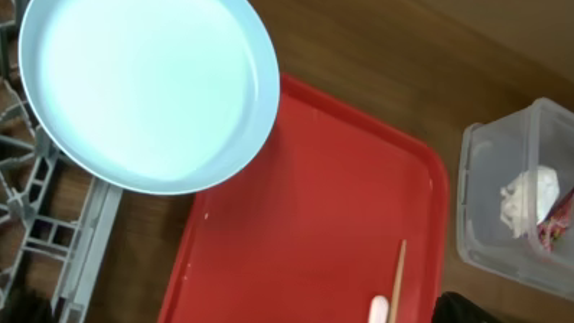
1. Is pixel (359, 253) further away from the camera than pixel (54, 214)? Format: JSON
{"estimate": true}
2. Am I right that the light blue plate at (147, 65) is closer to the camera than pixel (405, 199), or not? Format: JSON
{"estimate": true}
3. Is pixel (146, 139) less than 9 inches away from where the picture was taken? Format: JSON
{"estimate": false}
